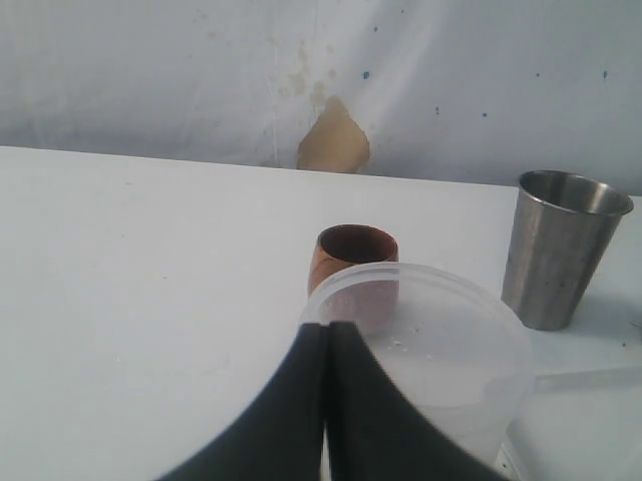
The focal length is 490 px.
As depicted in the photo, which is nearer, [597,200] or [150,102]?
[597,200]

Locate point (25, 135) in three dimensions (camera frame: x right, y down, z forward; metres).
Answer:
(-0.480, -0.136, 0.815)

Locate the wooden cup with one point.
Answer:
[352,256]

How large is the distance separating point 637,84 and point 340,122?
0.430m

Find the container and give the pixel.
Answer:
(441, 351)

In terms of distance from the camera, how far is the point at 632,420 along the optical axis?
1.173 ft

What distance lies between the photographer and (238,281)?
1.602 ft

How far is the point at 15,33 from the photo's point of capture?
2.429ft

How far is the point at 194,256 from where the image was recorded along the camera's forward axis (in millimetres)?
525

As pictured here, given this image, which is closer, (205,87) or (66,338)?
(66,338)

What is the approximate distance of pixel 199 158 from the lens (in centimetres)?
81.6

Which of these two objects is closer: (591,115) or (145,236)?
(145,236)

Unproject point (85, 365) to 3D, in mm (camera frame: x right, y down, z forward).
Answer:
(-177, 111, 376)

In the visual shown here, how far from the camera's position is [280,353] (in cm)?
40.1

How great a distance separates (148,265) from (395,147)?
1.422 ft

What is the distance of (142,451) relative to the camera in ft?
1.032

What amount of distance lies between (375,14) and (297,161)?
248 mm

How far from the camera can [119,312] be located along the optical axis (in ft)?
1.425

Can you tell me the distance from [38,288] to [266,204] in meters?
0.280
